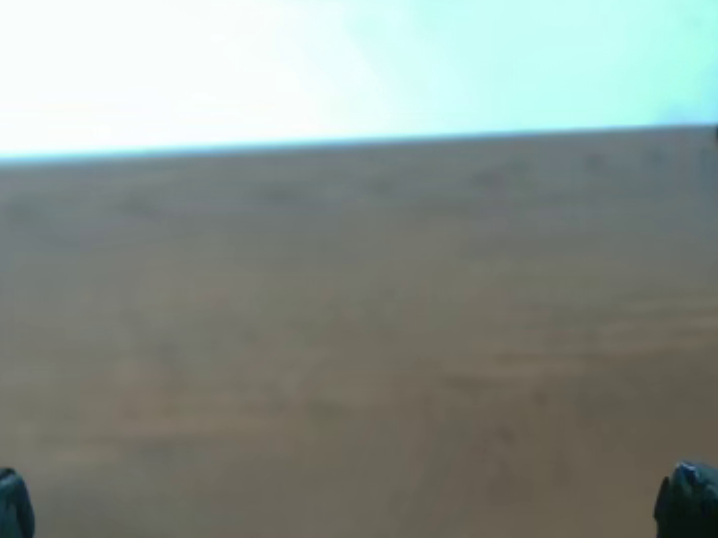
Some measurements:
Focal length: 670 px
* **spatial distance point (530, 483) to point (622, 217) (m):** 0.336
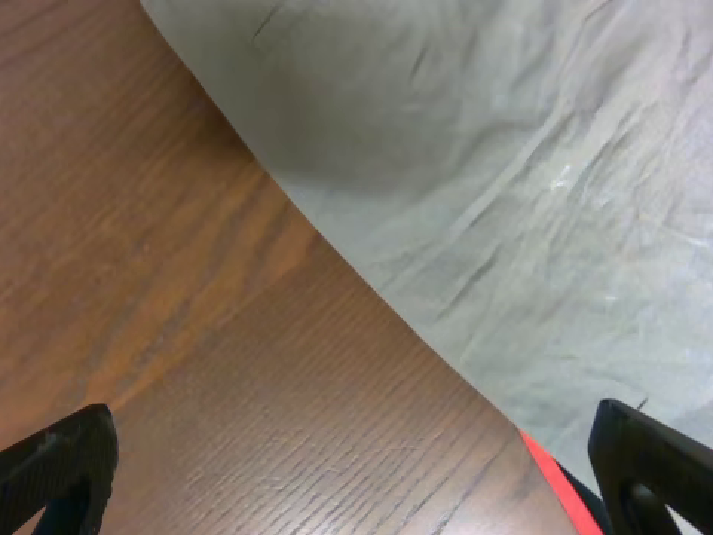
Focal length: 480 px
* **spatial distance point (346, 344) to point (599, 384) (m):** 0.132
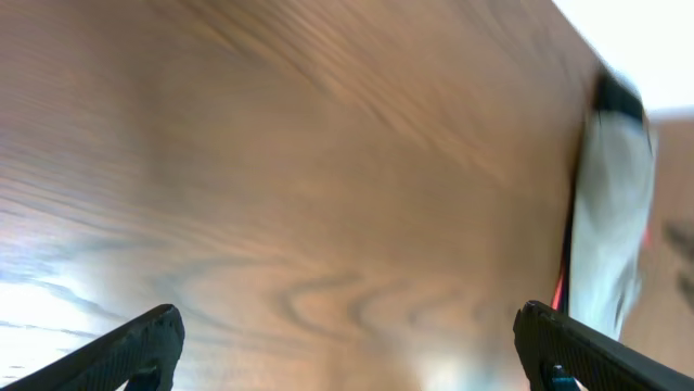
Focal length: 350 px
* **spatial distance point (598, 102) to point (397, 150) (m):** 0.572
